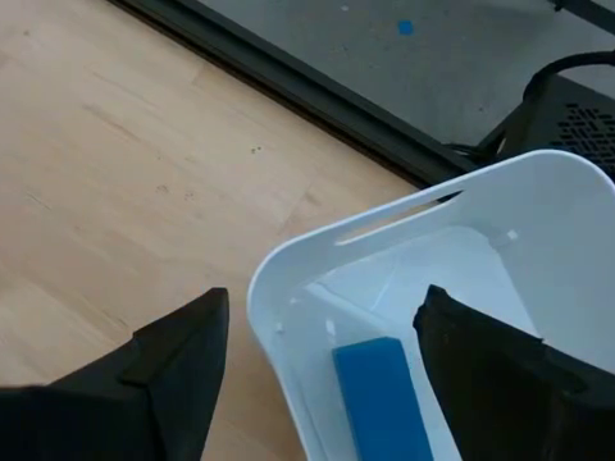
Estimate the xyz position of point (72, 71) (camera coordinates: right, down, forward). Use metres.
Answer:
(-0.141, -0.095, 0.240)

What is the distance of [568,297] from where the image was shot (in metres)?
0.19

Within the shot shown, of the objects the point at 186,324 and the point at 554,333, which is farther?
the point at 554,333

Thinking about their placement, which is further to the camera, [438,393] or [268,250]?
[268,250]

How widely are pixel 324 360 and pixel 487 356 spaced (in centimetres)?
14.4

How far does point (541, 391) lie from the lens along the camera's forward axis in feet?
0.21

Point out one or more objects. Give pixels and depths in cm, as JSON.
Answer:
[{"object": "blue block", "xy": [382, 397], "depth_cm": 18.1}]

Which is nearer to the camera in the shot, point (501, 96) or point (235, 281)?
point (235, 281)

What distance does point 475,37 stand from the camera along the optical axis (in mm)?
1248

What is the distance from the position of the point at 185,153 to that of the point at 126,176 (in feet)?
0.12

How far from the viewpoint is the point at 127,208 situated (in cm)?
22.4

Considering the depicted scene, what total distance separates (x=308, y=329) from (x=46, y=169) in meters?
0.17

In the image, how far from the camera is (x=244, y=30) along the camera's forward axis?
0.784ft

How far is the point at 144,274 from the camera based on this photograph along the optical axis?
0.713 ft

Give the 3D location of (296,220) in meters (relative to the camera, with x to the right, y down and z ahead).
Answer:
(-0.006, -0.005, 0.227)

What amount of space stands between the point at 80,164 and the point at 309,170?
13.0cm

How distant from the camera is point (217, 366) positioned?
3.48 inches

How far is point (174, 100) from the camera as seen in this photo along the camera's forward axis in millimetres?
239
